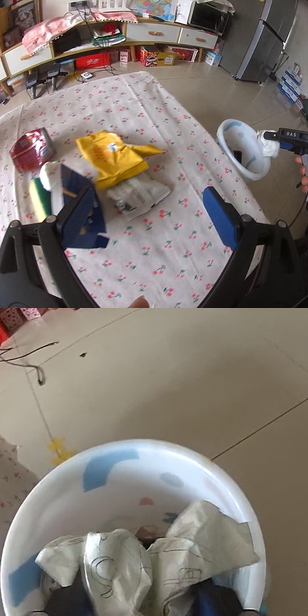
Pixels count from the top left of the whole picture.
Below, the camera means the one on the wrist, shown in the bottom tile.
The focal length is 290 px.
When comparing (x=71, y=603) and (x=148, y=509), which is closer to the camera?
(x=71, y=603)

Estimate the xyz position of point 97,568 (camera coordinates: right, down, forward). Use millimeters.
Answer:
(-18, 34, 87)

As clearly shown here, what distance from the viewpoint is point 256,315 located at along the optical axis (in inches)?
28.86

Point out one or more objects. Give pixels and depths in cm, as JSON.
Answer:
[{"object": "bin", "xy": [28, 518], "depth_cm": 21.0}]

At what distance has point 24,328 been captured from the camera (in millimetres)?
999

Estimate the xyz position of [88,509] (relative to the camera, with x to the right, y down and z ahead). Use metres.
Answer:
(-0.061, 0.044, 0.263)

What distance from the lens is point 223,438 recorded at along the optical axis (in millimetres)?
560

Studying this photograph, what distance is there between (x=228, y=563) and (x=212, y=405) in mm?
530

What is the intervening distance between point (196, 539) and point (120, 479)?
0.508ft

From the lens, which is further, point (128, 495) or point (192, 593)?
point (128, 495)

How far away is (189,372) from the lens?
0.663 metres

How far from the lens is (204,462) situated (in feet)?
0.655

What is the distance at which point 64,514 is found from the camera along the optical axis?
24.2cm

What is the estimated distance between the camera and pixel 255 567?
0.513 ft

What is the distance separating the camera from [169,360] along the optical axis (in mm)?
699

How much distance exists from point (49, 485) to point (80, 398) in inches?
20.70

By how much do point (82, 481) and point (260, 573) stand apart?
0.156m

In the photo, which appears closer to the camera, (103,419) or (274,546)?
(274,546)
